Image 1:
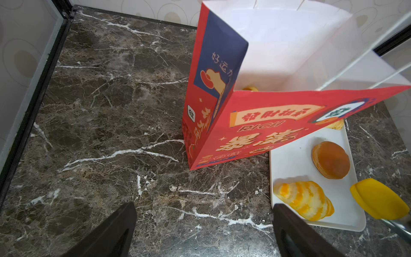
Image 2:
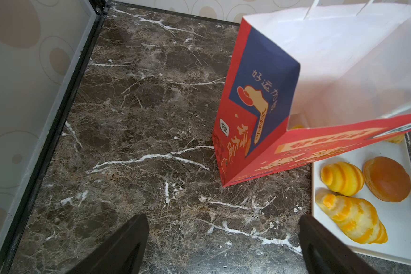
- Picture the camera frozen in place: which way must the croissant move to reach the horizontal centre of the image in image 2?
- Left.
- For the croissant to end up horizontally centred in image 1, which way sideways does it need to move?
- Left.
